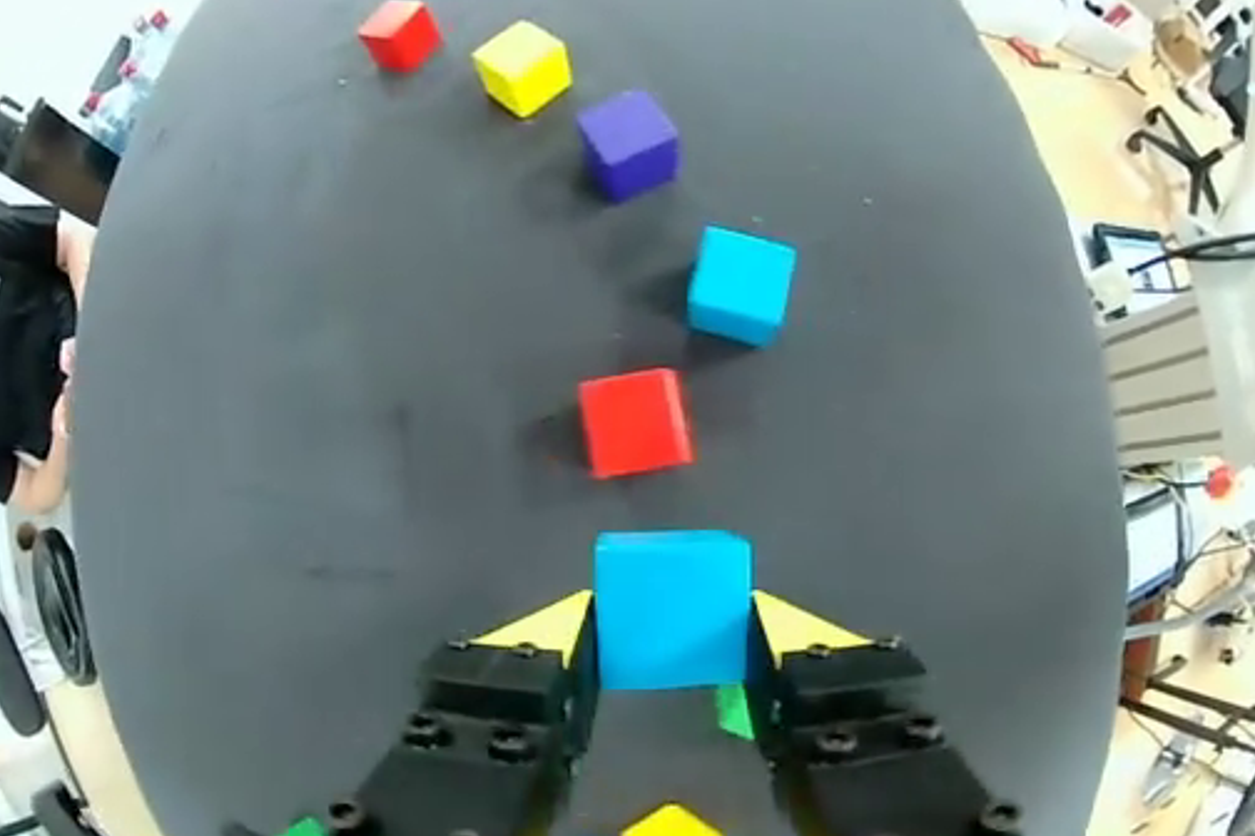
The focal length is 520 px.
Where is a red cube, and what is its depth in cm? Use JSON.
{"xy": [633, 414], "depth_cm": 16.5}
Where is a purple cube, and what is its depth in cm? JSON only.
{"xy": [633, 143], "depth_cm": 17.9}
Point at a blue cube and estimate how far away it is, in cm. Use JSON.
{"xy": [673, 590], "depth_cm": 9.9}
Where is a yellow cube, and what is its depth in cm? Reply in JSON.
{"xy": [524, 65], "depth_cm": 18.5}
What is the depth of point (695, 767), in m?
0.174
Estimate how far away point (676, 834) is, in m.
0.153
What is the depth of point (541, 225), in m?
0.206
